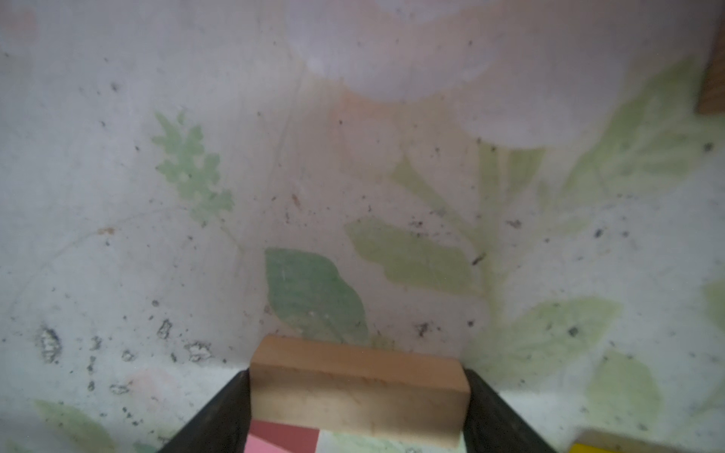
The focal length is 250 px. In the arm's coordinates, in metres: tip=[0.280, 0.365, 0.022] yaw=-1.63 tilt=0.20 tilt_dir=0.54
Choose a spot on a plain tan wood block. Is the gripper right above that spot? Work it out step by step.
Plain tan wood block: at (326, 385)
Spot straight below the gripper: (353, 384)
Error right in the picture ≈ -0.008 m
Error up in the picture ≈ 0.008 m
Picture right, in the arm's axes = (cos(yaw), sin(yaw)) = (cos(-1.63), sin(-1.63)) = (-0.059, -0.998)
Picture up, in the arm's axes = (-sin(yaw), cos(yaw)) = (0.998, -0.059)
Move = error right × picture right + error up × picture up = -0.008 × (-0.059, -0.998) + 0.008 × (0.998, -0.059) = (0.008, 0.008) m
New position = tip + move = (0.280, 0.365) + (0.008, 0.008) = (0.288, 0.373) m
Length of the move = √(0.008² + 0.008²) = 0.011 m
Lined up (within 0.02 m)? 0.011 < 0.02, so yes
